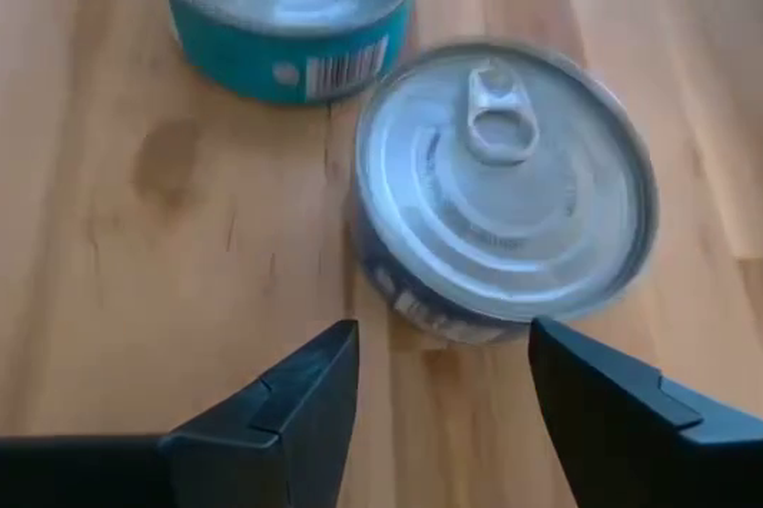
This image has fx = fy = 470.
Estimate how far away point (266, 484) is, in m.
0.053
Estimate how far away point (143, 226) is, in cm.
13.2
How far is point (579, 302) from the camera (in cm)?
11.9
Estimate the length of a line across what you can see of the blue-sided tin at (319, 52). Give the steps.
True span ≈ 6.9 cm
Edges: (185, 52), (398, 52)
Span in pixels = 398 − 185 = 213 px
